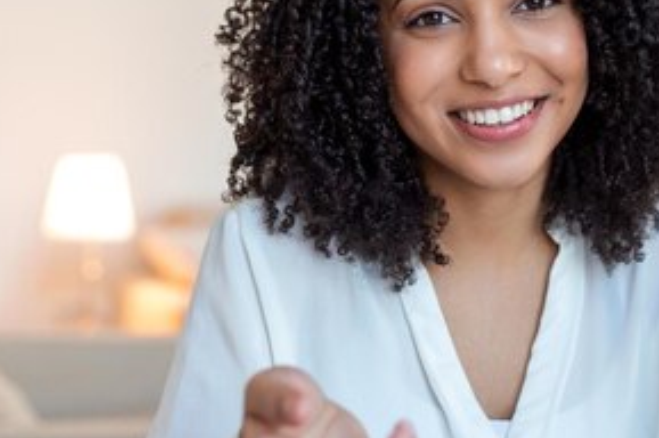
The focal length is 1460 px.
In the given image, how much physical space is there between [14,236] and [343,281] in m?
3.78

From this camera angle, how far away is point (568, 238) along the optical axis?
1286 mm

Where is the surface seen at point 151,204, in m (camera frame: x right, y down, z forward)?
(-0.59, -0.05, 4.99)

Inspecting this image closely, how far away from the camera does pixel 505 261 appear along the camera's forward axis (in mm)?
1293

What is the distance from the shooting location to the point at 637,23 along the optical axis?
123 cm

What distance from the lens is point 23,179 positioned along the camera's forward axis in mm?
4865

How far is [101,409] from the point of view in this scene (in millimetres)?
3074

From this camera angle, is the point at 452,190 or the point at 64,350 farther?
the point at 64,350

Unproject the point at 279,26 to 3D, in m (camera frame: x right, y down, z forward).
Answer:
(-0.04, -0.17, 1.30)

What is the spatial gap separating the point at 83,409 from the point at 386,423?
1.98 metres

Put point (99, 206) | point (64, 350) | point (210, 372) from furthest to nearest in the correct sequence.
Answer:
point (99, 206) → point (64, 350) → point (210, 372)

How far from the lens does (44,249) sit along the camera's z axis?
4932mm

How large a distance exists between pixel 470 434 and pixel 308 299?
0.18 metres

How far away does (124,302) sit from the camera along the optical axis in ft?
16.0

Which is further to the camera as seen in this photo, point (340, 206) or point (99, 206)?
point (99, 206)

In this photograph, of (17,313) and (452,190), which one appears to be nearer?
(452,190)

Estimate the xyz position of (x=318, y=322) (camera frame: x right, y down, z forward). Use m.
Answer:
(-0.01, 0.09, 1.24)

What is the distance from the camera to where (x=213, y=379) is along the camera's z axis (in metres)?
1.18

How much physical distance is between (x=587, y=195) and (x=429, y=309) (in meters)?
0.18

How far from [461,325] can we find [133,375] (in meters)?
1.89

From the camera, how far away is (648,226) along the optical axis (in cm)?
127

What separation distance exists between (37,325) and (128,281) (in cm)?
33

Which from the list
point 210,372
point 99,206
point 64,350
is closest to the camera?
point 210,372
